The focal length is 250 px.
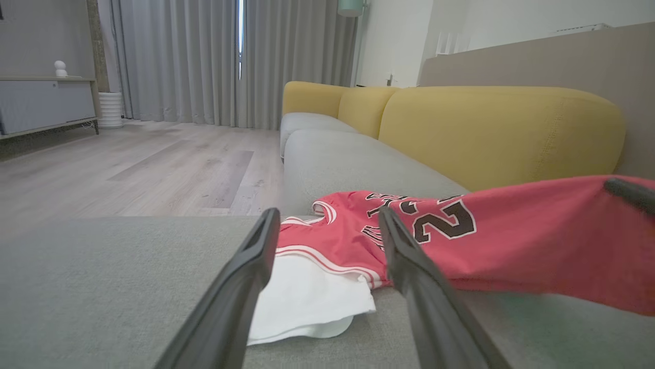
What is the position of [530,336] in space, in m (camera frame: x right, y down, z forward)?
(0.196, 0.135, 0.233)

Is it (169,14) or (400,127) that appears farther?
(169,14)

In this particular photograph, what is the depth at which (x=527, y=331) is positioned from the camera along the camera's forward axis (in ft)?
0.78

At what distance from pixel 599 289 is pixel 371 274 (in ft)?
0.66

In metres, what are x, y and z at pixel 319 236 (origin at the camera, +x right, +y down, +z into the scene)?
(-0.012, 0.053, 0.336)

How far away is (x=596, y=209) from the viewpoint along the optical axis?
197mm

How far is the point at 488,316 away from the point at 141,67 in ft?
13.23

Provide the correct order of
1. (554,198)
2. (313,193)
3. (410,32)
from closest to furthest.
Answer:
(554,198), (313,193), (410,32)

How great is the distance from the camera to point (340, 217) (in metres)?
0.41

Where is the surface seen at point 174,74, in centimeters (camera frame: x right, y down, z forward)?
(-191.7, -153.3, 306.5)

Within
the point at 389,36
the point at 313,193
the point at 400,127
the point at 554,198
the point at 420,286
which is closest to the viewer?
the point at 420,286

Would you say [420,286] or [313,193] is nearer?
[420,286]

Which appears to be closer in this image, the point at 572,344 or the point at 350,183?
the point at 572,344

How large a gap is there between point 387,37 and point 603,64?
6.397 ft

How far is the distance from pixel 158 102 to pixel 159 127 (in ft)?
1.90

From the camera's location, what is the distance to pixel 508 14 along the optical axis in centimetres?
133.9

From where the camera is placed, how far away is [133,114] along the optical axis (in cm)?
312.7

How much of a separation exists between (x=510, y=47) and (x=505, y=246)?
127.2cm

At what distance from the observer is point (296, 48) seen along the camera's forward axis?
10.527ft

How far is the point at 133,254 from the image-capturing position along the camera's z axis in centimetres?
29.1

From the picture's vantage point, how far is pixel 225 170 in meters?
1.71

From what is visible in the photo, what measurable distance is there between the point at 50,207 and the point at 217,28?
285.3cm

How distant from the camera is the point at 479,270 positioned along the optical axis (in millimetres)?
243
